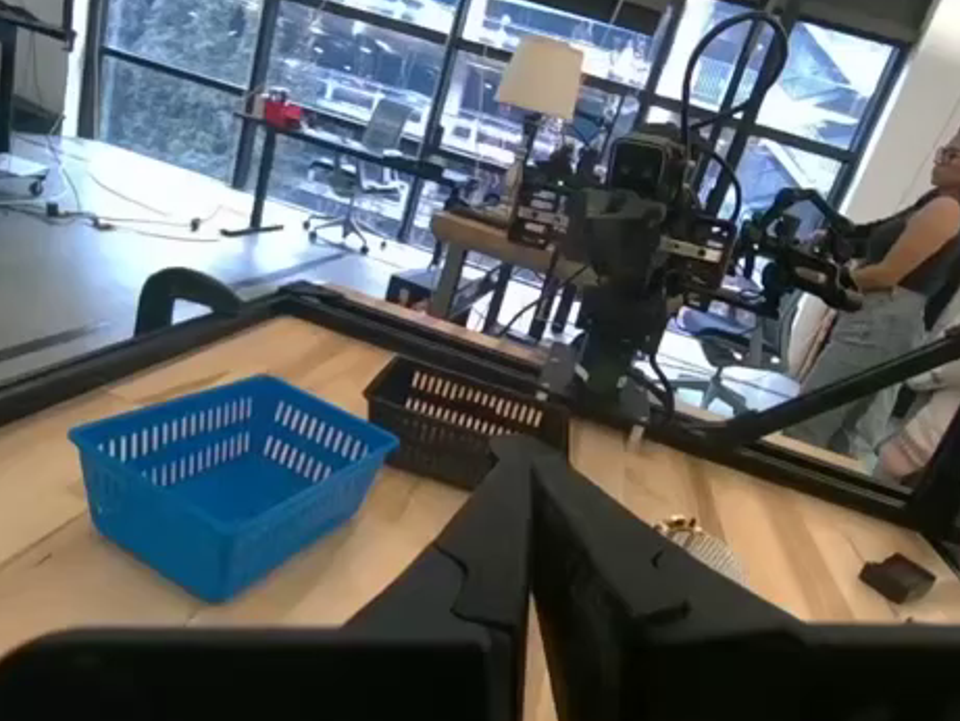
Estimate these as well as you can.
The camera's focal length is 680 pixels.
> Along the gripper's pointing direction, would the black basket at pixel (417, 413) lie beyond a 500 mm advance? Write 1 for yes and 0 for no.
0
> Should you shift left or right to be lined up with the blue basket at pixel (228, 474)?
Left.
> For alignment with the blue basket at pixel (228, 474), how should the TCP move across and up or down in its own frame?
Left: 166 mm; down: 155 mm.
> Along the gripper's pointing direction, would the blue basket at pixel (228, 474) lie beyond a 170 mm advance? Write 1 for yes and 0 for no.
1
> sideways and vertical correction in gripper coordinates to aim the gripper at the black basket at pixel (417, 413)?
Left: 50 mm; down: 140 mm.
